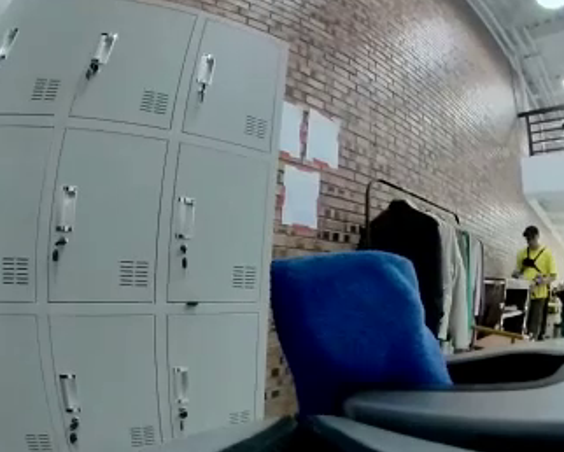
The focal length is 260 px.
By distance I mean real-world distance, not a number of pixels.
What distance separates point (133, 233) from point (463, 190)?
2.716m

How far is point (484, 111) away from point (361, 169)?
8.600 ft

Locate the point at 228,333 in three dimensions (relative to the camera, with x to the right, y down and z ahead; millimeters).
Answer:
(-156, 300, 698)

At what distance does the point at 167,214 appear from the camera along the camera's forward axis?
66.6cm

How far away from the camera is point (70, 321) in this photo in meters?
0.517

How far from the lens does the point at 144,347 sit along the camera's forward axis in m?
0.588

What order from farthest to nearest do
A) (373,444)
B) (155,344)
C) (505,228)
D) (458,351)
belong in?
1. (505,228)
2. (458,351)
3. (155,344)
4. (373,444)

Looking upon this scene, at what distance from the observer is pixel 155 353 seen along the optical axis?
59.8cm

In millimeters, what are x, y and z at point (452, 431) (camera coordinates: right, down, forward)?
(46, 52, 48)

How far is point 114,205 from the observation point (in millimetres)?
608

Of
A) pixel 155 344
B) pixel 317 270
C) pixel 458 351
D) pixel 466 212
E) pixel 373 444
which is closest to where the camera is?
pixel 373 444

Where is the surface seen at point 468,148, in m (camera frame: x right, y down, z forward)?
(1.891, -0.901, 2.431)

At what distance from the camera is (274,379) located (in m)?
1.218

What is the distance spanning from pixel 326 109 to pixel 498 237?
2.850m

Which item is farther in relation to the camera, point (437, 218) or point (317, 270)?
point (437, 218)

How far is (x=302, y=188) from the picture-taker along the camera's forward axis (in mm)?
1387

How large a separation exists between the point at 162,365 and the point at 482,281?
1921 millimetres

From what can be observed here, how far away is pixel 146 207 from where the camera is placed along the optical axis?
64.4 centimetres

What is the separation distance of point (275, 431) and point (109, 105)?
2.640ft

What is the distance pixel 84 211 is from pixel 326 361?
69.4 cm

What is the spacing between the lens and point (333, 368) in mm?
87

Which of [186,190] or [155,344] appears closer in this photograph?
[155,344]
